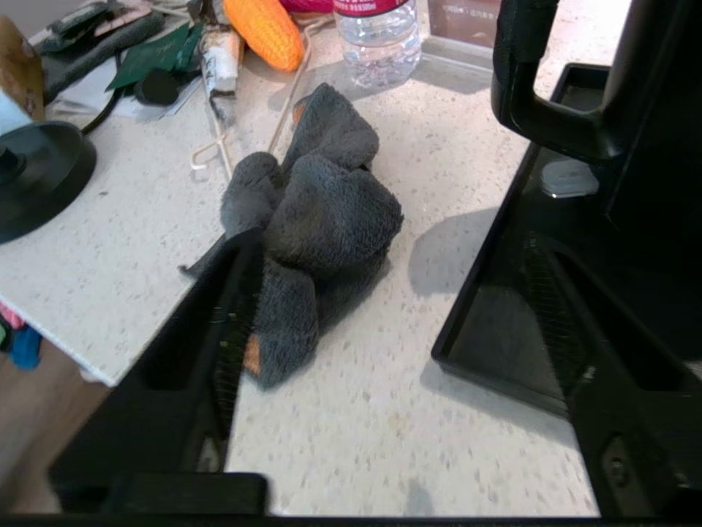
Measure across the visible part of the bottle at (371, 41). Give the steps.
Real span ≈ 5.9 cm
Edge pixels: (343, 45), (418, 36)
Apparent span = √((418 - 343)² + (45 - 36)²) = 76 px
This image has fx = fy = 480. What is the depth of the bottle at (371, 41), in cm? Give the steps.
Depth = focal length · real span / apparent span = 480 · 5.9 / 76 = 37.3 cm
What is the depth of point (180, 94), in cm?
44.4
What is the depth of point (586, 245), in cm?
26.2
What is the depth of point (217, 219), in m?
0.333
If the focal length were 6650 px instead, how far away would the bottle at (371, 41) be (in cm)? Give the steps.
Depth = focal length · real span / apparent span = 6650 · 5.9 / 76 = 516.2 cm
